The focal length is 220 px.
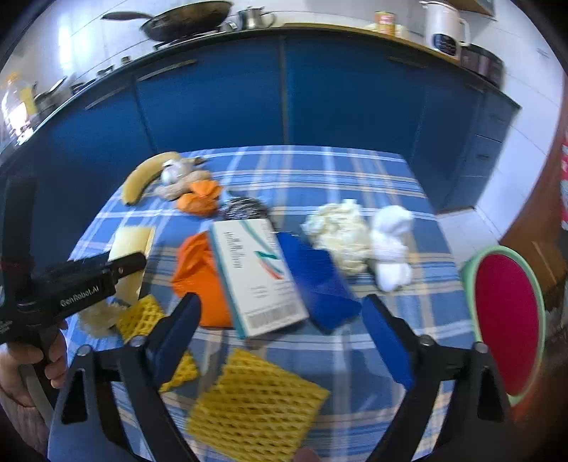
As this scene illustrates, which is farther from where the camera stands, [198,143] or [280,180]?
[198,143]

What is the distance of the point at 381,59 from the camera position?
40.5 cm

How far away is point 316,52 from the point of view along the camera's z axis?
15.42 inches

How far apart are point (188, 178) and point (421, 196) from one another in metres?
0.345

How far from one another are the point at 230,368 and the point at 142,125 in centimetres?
60.5

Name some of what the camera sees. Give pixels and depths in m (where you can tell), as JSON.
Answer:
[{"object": "blue packet", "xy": [320, 280], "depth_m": 0.150}, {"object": "white box", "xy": [255, 274], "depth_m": 0.152}, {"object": "white wad", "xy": [390, 248], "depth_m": 0.174}, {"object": "yellow foam net", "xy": [255, 409]}]

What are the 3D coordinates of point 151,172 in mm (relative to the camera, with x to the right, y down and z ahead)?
(-235, -113, 329)

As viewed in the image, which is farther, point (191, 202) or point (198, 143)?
point (198, 143)

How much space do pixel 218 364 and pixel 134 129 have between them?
23.77 inches

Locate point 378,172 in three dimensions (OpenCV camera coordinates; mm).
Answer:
(152, -101, 314)

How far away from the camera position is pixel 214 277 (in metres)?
0.181

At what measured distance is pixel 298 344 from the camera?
0.159m

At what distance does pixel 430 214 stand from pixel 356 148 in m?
0.452

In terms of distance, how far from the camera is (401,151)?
653mm

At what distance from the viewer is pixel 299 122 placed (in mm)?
539

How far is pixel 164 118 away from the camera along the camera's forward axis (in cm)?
45.1

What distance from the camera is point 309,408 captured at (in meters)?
0.107

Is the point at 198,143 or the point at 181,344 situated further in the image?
the point at 198,143
